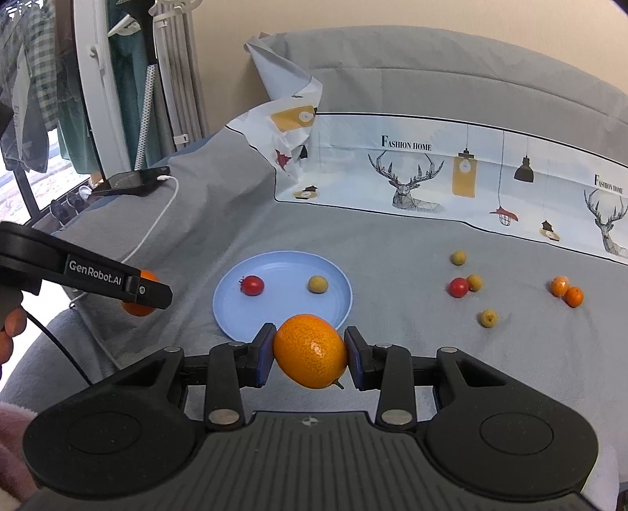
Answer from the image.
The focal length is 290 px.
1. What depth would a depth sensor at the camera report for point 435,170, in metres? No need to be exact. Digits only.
0.67
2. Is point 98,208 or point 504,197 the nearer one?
point 98,208
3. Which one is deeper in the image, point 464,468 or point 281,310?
point 281,310
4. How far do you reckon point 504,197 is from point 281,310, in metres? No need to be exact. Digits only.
0.61
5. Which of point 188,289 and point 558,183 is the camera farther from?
point 558,183
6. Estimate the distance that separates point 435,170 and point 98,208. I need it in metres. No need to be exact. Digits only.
0.72
